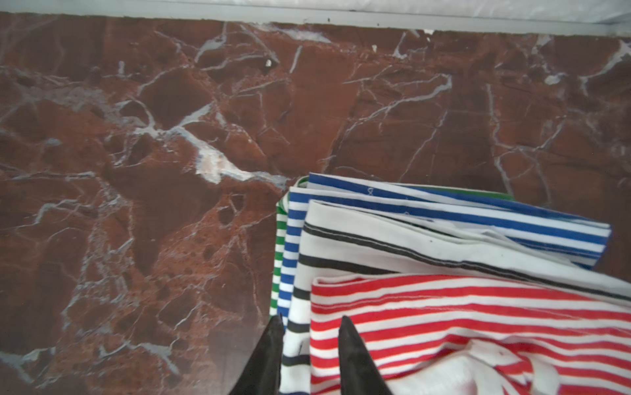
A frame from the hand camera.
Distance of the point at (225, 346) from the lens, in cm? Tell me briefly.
That's 14.5 cm.
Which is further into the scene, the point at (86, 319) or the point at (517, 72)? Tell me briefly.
The point at (517, 72) is the farther one.
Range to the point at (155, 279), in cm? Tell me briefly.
Close to 14.6 cm.
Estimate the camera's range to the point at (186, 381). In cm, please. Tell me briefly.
Roughly 14.2 cm from the viewpoint.
